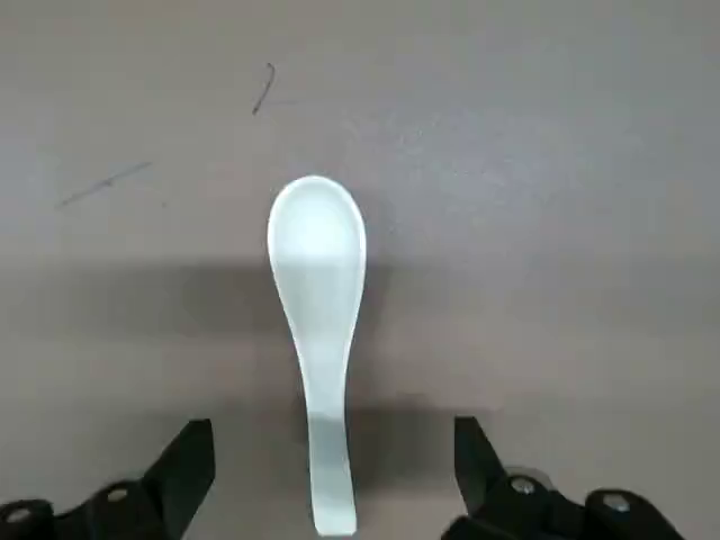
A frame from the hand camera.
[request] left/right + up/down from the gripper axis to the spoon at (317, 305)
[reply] Left 8 millimeters / up 41 millimeters
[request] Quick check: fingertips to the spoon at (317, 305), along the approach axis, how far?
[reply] ~13 millimeters
